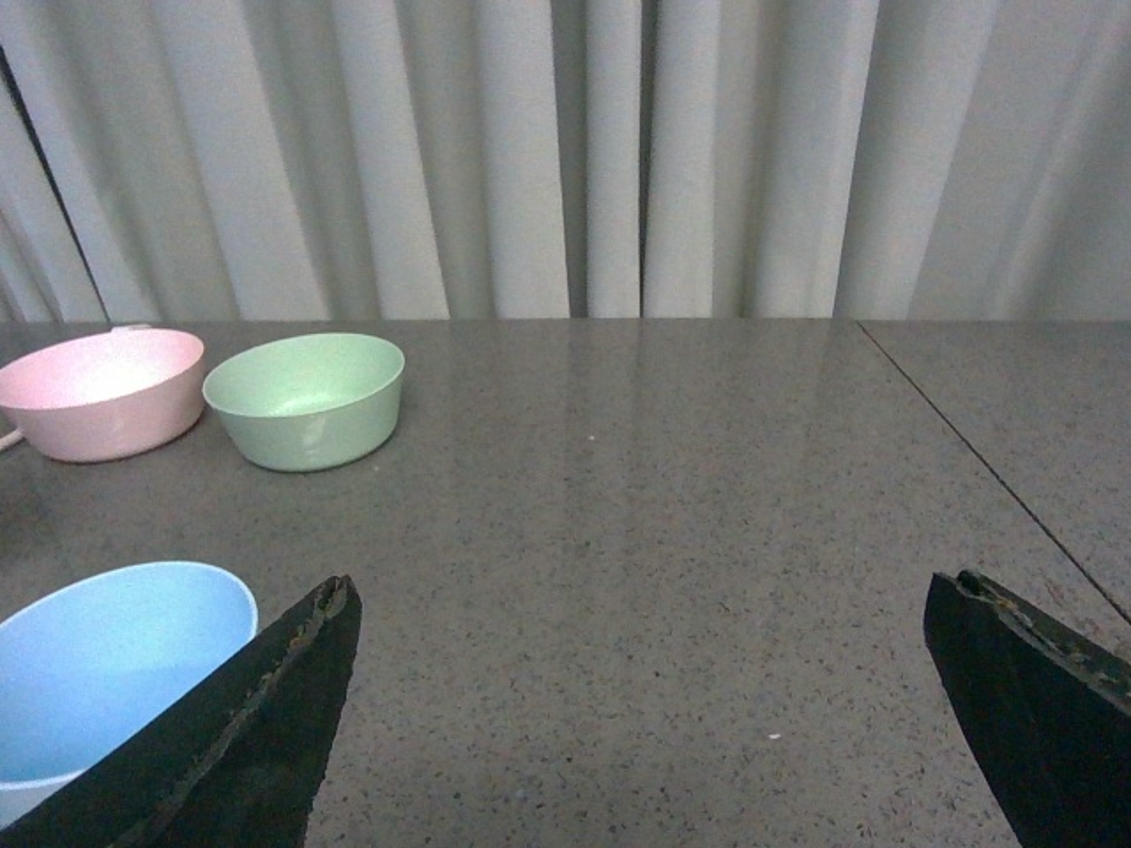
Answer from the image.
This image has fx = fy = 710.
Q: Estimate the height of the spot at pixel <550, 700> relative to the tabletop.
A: 0.00 meters
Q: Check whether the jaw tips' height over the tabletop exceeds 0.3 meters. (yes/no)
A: no
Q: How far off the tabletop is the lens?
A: 0.22 meters
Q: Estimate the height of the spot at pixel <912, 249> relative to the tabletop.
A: 0.06 meters
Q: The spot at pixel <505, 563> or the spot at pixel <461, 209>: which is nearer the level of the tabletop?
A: the spot at pixel <505, 563>
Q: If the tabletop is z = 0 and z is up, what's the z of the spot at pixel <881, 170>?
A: 0.12 meters
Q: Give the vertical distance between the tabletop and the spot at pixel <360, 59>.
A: 0.21 meters
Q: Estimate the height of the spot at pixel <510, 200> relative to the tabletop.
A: 0.10 meters
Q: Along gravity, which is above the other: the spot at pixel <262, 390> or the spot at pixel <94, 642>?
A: the spot at pixel <94, 642>
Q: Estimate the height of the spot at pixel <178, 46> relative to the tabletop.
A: 0.22 meters
